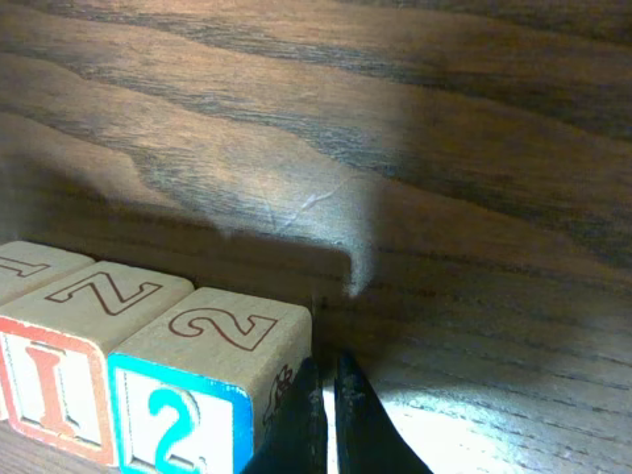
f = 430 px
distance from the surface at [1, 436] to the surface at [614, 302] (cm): 19
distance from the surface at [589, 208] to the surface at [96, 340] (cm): 9
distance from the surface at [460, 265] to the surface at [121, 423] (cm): 7
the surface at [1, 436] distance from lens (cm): 15
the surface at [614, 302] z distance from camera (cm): 7
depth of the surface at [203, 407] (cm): 7
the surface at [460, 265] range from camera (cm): 8
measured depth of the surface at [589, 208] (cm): 7
